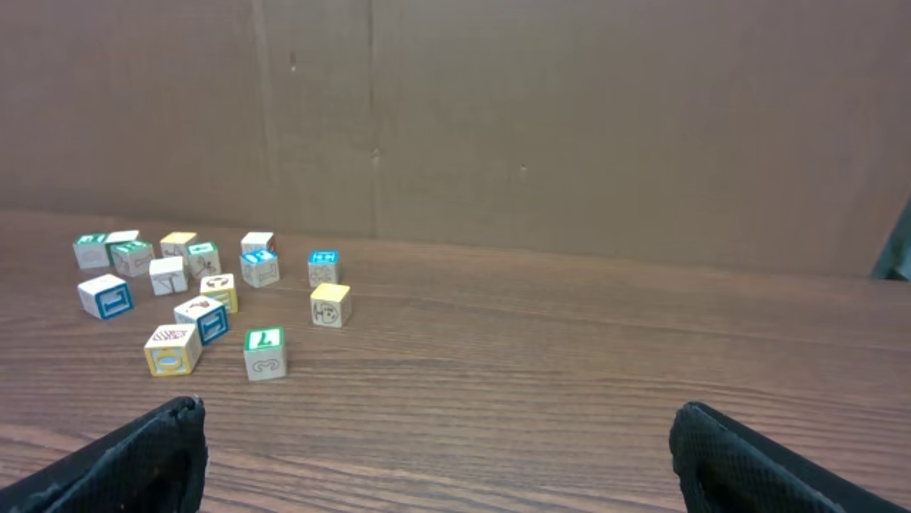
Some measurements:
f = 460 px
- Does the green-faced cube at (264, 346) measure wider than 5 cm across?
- No
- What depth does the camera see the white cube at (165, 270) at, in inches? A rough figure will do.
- 19 in
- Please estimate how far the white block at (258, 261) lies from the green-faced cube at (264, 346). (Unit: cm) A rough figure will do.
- 16 cm
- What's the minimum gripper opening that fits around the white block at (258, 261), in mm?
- 37 mm
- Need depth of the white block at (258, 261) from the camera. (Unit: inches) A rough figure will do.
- 20 in
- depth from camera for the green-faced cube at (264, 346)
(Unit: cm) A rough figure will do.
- 37 cm
